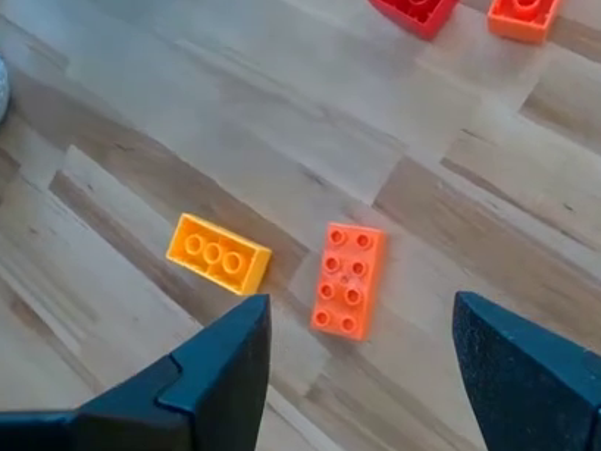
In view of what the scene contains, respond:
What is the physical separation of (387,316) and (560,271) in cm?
9.9

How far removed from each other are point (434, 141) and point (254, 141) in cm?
12.2

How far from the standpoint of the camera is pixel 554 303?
0.250 m

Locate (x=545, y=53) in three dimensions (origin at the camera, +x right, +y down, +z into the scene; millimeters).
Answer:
(141, -98, 268)

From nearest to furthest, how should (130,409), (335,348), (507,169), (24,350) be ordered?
(130,409) < (507,169) < (335,348) < (24,350)

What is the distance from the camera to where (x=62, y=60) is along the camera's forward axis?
0.416 metres

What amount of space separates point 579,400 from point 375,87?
0.268m

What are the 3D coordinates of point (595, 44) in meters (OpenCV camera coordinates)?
(0.164, -0.100, 0.258)

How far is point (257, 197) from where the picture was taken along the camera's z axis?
1.075ft

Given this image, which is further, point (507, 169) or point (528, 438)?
point (507, 169)

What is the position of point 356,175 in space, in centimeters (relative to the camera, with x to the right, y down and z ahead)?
(3.6, -3.2, 30.2)

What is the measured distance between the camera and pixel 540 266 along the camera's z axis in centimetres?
25.6

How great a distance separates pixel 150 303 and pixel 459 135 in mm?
241

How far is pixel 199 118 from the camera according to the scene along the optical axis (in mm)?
354

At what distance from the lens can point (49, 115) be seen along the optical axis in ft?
1.359

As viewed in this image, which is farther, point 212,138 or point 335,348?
point 212,138

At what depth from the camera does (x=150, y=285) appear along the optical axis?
353 mm

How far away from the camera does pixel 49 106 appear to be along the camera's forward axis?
0.416 meters

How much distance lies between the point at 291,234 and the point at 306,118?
7.8cm

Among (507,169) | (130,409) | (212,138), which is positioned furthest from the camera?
(212,138)

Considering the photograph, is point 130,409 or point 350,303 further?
point 350,303

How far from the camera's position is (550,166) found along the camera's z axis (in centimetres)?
26.0

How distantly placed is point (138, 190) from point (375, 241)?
19.3cm
